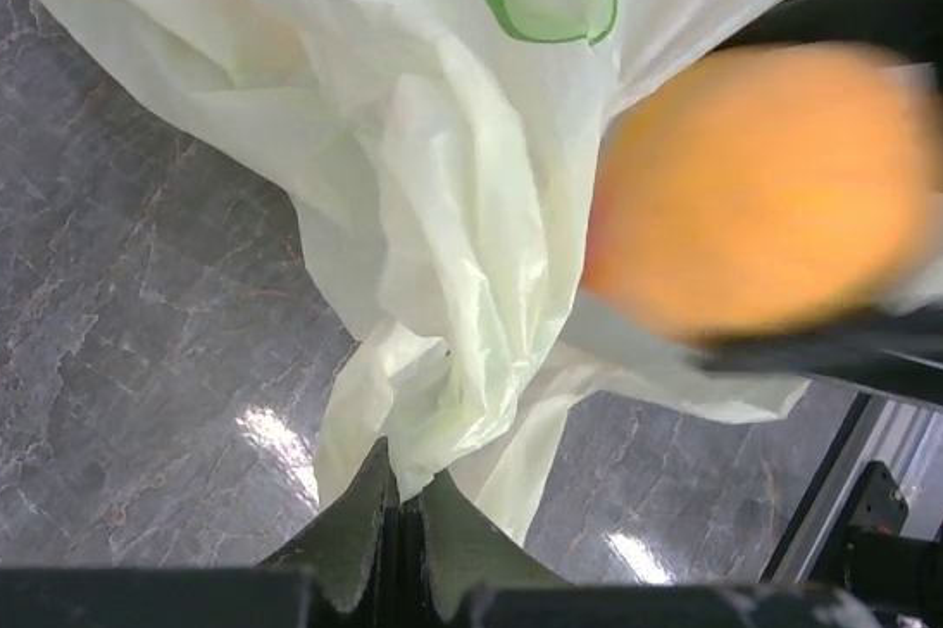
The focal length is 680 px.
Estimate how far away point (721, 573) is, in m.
0.506
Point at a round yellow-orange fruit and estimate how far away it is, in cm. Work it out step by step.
Position in the image: (764, 194)
Edges: (751, 48), (772, 332)
Apparent size = sqrt((772 - 751)^2 + (332 - 48)^2) = 285 px
Physical size: about 6.3 cm
Distance = focal length * physical size / apparent size = 680 * 6.3 / 285 = 15.0 cm
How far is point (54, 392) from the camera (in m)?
0.295
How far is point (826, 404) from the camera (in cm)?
59.1
